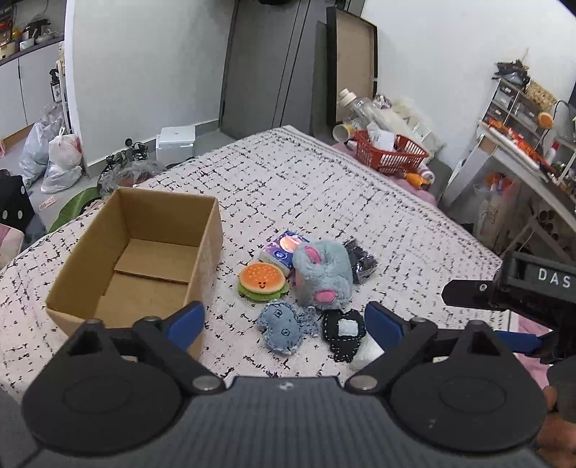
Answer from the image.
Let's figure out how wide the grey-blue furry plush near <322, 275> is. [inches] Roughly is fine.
approx. 3 inches

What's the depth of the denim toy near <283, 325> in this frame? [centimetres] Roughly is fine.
approx. 29 centimetres

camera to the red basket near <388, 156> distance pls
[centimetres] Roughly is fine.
approx. 63 centimetres

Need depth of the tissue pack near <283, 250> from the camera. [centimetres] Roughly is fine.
approx. 38 centimetres

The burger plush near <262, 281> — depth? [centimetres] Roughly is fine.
approx. 33 centimetres

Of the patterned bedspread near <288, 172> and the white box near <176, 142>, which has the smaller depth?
the patterned bedspread

